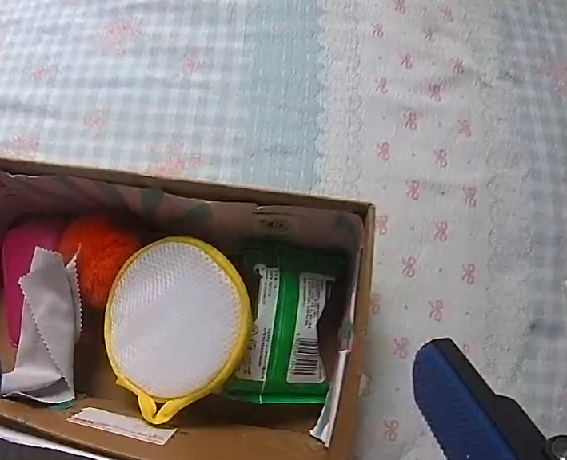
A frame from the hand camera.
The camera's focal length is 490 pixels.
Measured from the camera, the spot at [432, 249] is 14.5 inches away.
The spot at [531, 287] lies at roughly 14.0 inches from the camera.
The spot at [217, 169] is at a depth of 15.6 inches.
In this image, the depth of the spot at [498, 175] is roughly 14.9 inches.
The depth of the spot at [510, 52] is 16.0 inches.
